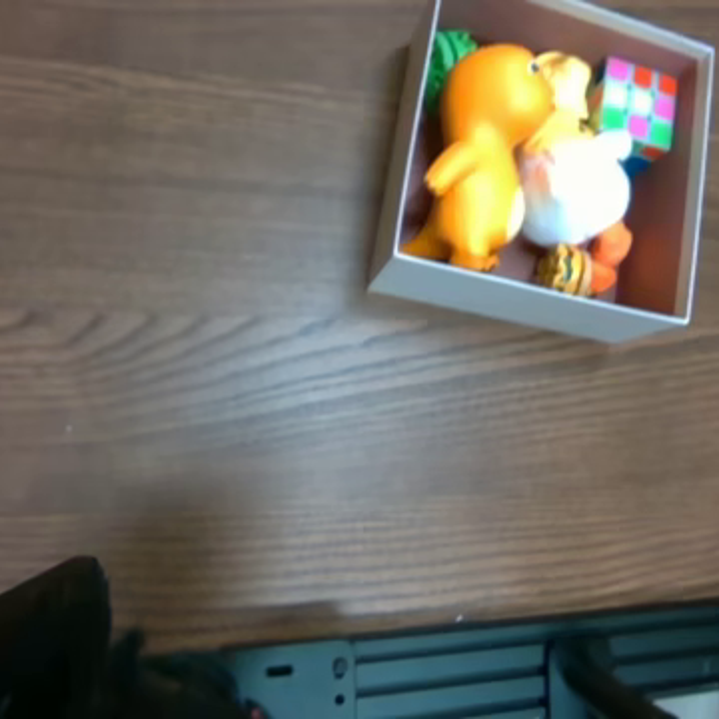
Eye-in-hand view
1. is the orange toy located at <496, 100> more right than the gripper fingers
Yes
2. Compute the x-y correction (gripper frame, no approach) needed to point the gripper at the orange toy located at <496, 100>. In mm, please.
Right: 40 mm; up: 42 mm
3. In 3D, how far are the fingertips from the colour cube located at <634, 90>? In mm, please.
440 mm
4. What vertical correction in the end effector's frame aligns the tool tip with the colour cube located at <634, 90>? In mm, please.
Up: 43 mm
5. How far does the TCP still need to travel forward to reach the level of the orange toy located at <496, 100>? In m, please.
0.344 m
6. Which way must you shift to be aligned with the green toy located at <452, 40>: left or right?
Right
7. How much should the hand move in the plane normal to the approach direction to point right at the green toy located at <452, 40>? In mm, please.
Right: 15 mm; up: 74 mm
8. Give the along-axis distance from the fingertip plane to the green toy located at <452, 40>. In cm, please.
40.2 cm
